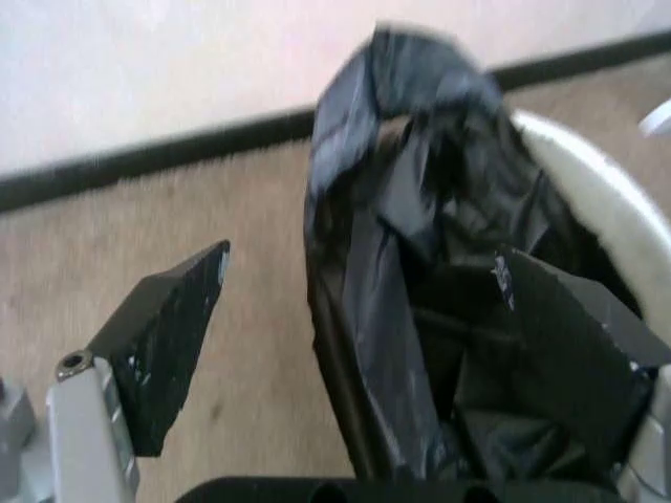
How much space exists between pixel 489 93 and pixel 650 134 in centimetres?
66.8

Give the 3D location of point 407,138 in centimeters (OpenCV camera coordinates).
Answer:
(5.5, -6.7, 26.0)

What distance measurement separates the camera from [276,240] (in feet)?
1.725

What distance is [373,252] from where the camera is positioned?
0.767 feet

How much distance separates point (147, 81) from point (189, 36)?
7.6 centimetres

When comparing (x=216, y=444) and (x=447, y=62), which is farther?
(x=216, y=444)

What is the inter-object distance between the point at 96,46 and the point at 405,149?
1.247 ft

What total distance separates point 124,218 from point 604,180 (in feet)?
1.937

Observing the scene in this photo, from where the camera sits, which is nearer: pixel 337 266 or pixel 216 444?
pixel 337 266

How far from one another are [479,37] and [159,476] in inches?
26.29

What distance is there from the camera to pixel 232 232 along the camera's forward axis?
52.3 cm

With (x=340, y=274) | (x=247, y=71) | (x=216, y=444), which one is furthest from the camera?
(x=247, y=71)

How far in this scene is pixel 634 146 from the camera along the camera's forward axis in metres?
0.667

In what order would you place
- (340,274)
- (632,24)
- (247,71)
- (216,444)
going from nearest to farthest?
(340,274), (216,444), (247,71), (632,24)

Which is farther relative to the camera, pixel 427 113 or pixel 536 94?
pixel 536 94

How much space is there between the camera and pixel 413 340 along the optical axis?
0.214 metres

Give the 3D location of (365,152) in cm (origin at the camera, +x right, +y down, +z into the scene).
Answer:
(2.3, -5.8, 25.7)

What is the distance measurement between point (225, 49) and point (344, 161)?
0.963ft

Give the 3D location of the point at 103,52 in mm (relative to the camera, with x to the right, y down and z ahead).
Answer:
(-277, -181, 402)

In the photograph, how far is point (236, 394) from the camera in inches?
17.35

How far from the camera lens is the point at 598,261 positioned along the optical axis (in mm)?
231

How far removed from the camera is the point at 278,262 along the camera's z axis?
513 mm

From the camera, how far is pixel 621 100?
2.324ft
